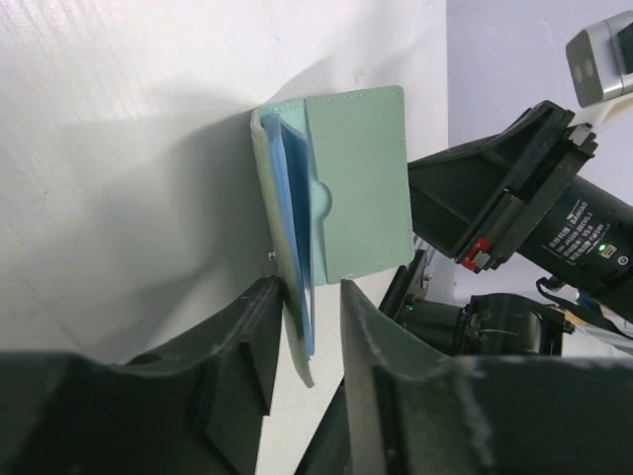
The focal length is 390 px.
Calculate the distance from the card holder located at (x=358, y=188) to the spot at pixel (x=262, y=114).
[A] 0.040 m
[B] 0.062 m

[B]

What distance separates the card holder located at (x=358, y=188) from the camera?
[A] 0.199 m
[B] 0.575 m
[C] 0.117 m
[D] 0.338 m

[A]

From the camera, how far is the spot at pixel (x=471, y=91)?
[A] 0.886 m
[B] 0.339 m
[C] 0.548 m

[C]

